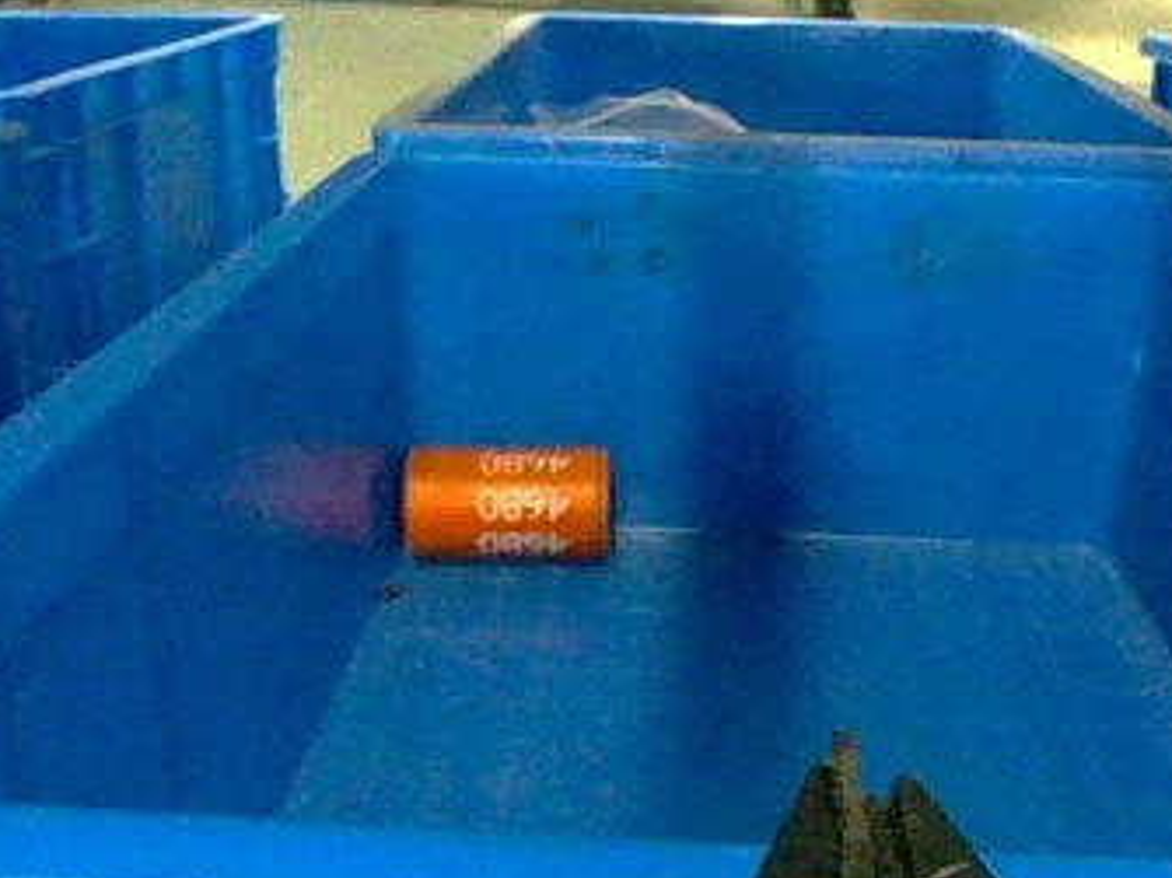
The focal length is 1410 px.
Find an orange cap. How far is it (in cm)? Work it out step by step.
Pixel: (474, 505)
Opposite edges: (404, 505), (610, 505)
Size in the image = 610 - 404 = 206 px
True size ≈ 8.0 cm
Depth = focal length * true size / size in the image = 1410 * 8.0 / 206 = 54.8 cm
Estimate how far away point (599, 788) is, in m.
0.44
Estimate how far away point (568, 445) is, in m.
0.57
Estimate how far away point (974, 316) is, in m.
0.55
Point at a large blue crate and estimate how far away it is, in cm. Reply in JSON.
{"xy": [148, 862], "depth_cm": 15.1}
